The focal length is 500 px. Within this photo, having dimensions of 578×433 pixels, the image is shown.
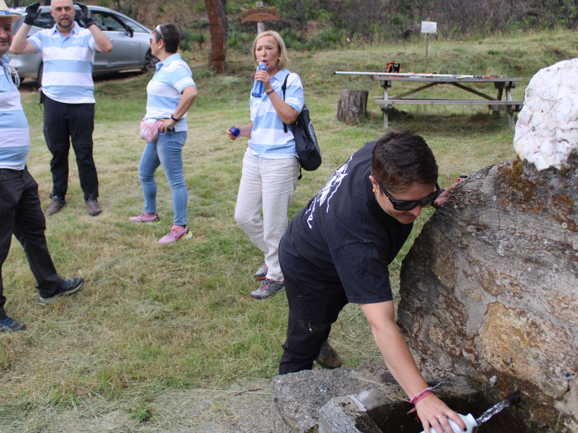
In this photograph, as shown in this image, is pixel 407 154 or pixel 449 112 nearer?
pixel 407 154

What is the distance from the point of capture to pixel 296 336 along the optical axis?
2400mm

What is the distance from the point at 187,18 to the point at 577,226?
19.8 meters

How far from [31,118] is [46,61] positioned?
535 centimetres

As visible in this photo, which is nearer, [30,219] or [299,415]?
[299,415]

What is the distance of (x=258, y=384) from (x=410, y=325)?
969mm

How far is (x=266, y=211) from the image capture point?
3.31m

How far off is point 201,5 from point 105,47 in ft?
56.0

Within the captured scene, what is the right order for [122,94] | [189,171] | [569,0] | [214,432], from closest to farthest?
[214,432]
[189,171]
[122,94]
[569,0]

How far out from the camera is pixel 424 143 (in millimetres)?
1667

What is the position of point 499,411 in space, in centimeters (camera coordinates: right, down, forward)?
(75, 70, 179)

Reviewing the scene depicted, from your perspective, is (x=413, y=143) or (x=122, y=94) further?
(x=122, y=94)

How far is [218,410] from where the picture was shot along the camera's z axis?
2.63m

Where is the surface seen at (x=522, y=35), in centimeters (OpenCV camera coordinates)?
(658, -511, 1411)

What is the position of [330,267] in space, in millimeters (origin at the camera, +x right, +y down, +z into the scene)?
(172, 209, 2077)

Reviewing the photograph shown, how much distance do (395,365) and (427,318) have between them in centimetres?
74

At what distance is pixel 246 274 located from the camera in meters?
3.97

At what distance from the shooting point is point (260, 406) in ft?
8.73

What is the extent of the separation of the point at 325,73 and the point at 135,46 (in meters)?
4.43

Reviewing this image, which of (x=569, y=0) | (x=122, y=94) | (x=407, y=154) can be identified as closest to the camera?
(x=407, y=154)

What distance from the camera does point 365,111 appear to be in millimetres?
8584

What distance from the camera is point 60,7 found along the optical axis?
4.39 meters

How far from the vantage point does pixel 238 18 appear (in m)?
18.4
